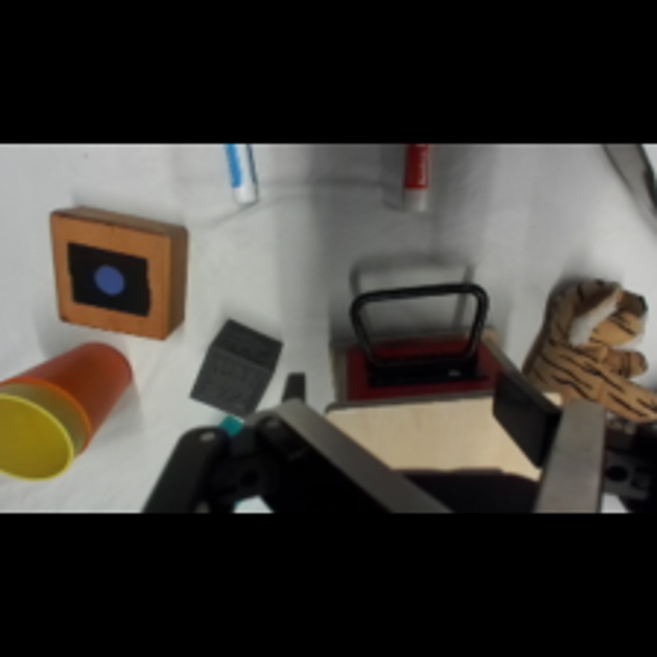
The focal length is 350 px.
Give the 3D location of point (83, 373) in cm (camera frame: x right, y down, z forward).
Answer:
(-20.4, 3.4, 29.3)

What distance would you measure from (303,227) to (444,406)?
0.18 m

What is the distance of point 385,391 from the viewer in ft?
0.87

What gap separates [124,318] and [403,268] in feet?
0.78

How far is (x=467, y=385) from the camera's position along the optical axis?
259 millimetres

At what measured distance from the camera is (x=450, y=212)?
29.2cm

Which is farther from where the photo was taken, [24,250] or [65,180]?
[24,250]

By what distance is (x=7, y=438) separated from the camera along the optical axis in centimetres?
28.9

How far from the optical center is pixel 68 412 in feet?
0.86

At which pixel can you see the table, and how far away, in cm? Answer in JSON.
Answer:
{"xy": [309, 250], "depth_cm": 30.6}

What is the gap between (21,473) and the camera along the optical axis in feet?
0.92

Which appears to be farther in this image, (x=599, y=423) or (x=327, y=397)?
(x=327, y=397)

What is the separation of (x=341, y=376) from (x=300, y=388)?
0.574 ft

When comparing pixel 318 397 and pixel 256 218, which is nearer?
pixel 256 218

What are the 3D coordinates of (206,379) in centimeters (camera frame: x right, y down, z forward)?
(-10.3, 4.0, 29.9)

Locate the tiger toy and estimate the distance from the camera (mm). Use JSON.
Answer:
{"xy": [593, 350], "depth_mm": 288}

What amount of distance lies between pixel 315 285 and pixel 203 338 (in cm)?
12.0

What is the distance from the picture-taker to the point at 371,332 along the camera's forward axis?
1.096ft

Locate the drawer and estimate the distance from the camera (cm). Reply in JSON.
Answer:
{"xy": [415, 385], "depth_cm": 26.6}

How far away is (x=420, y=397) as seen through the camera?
0.24 m
